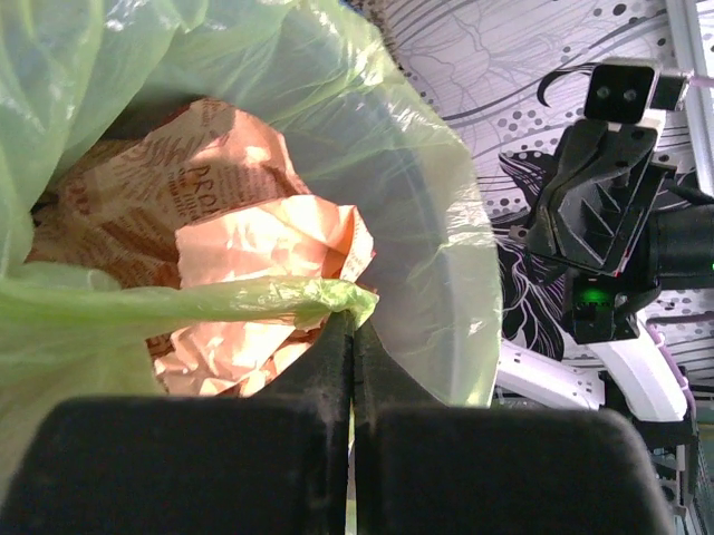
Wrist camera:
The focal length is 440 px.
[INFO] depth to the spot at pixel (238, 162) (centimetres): 16
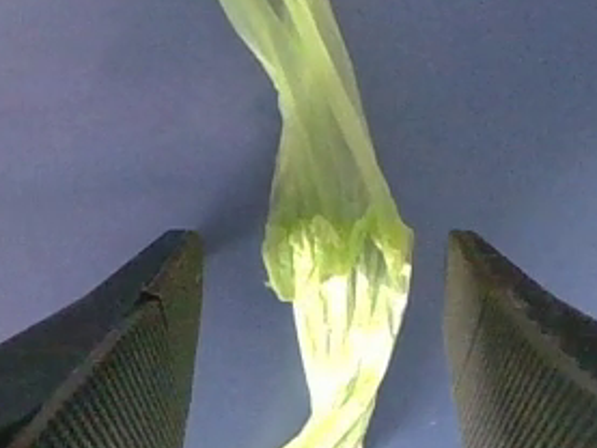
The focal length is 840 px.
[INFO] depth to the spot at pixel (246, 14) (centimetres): 15
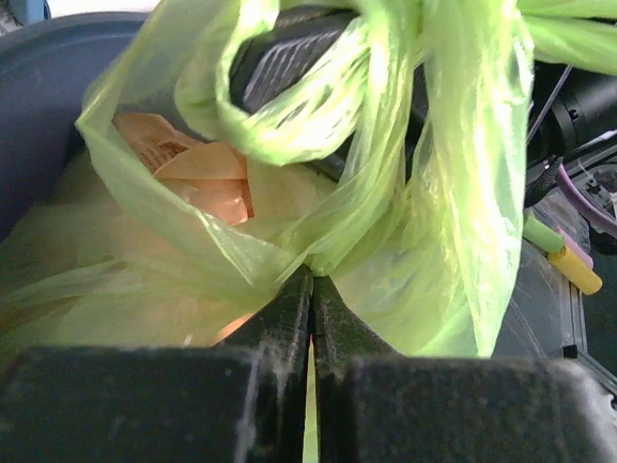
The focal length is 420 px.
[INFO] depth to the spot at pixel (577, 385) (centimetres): 3
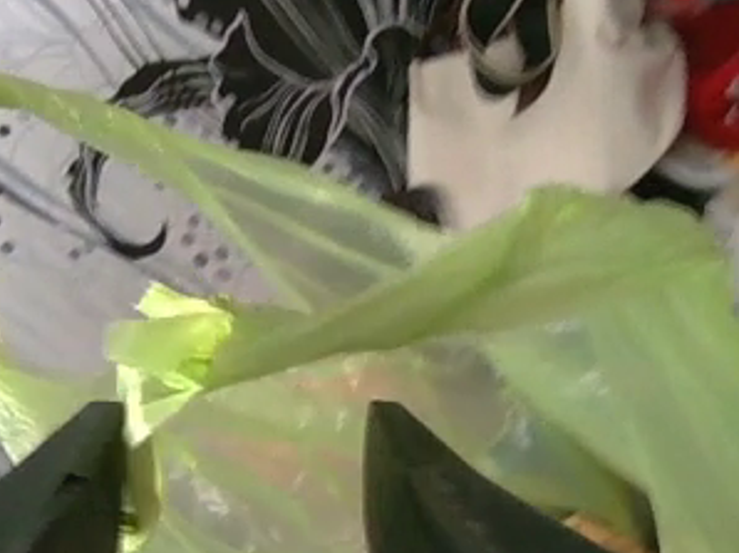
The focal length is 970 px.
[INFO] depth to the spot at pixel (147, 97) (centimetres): 83
